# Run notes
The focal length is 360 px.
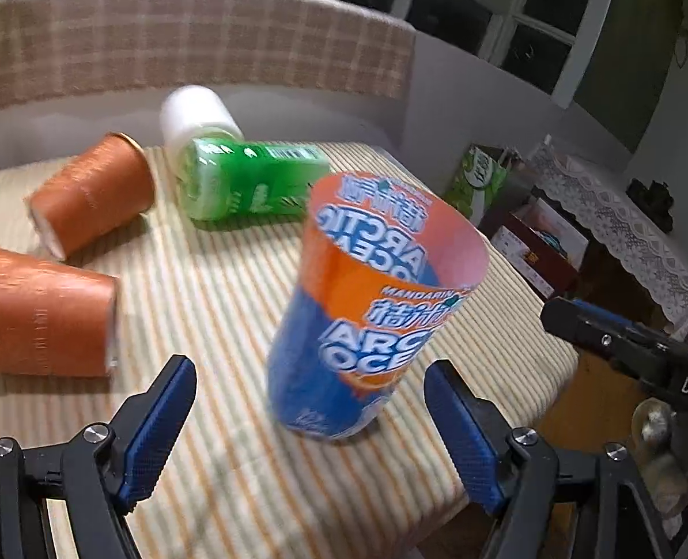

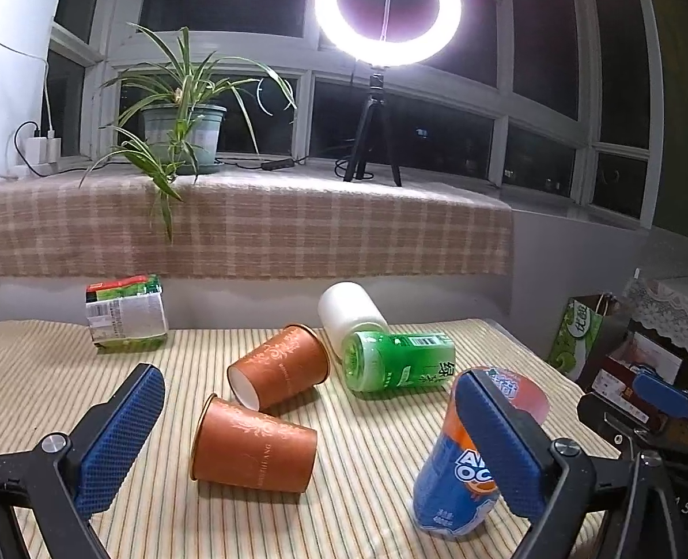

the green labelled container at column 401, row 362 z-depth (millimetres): 362
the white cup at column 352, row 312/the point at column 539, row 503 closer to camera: point at column 539, row 503
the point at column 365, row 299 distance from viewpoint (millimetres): 452
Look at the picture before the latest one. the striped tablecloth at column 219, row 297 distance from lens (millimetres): 226
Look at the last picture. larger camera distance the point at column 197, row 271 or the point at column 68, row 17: point at column 68, row 17
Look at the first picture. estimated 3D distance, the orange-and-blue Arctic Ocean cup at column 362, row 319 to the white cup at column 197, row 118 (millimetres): 255
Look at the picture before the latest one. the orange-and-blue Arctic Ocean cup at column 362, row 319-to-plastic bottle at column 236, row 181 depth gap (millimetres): 138
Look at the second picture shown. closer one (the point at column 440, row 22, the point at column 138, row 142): point at column 138, row 142
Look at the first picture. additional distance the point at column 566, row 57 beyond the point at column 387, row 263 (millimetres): 1132
